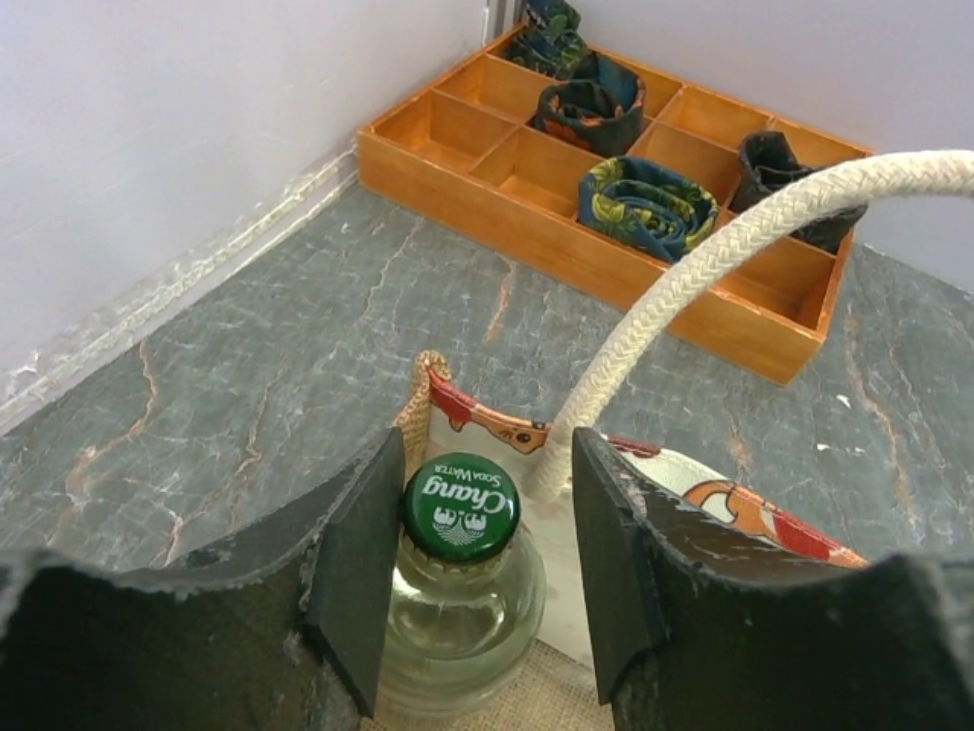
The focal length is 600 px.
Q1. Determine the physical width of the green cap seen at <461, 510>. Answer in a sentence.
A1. I'd say 2.6 centimetres.

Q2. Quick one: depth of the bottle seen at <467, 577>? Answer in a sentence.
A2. The depth is 14.1 centimetres.

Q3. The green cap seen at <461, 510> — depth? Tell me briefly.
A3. Around 13.2 centimetres.

